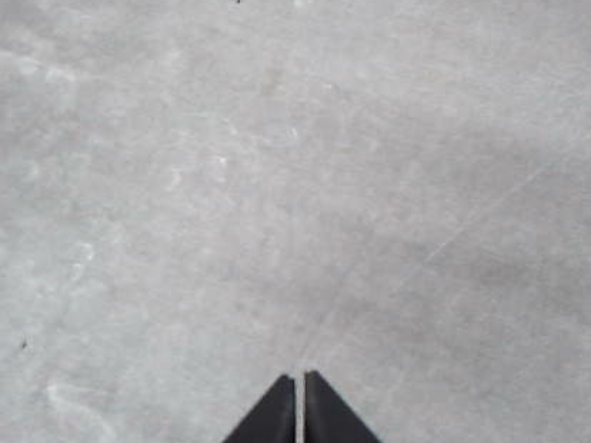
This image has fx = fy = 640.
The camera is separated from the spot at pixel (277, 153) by 14 inches.
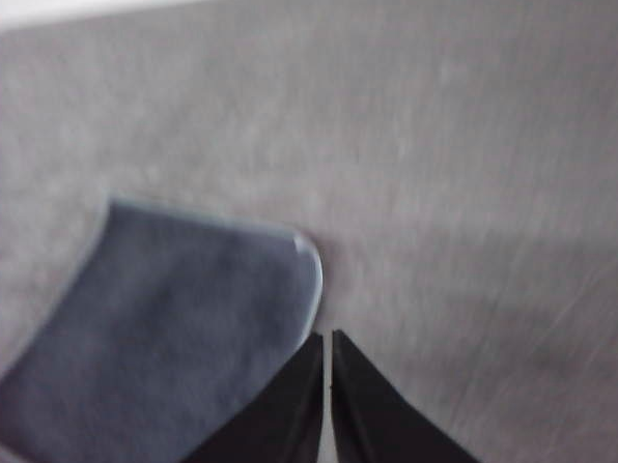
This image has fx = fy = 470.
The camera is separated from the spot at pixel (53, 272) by 18 inches.
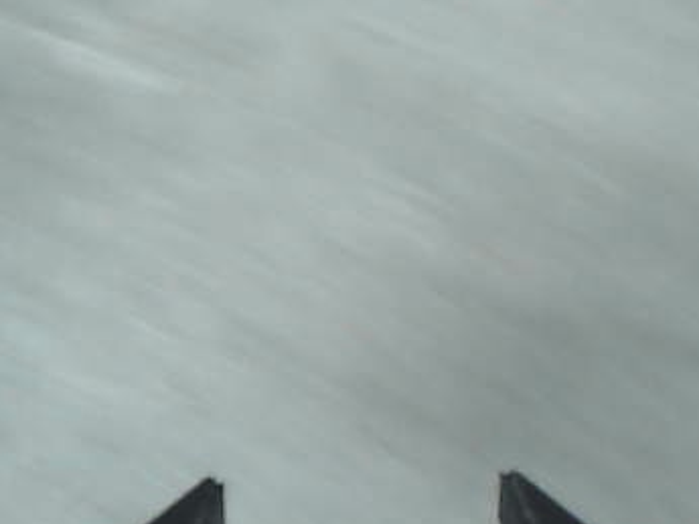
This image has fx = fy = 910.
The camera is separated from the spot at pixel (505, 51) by 15 inches.
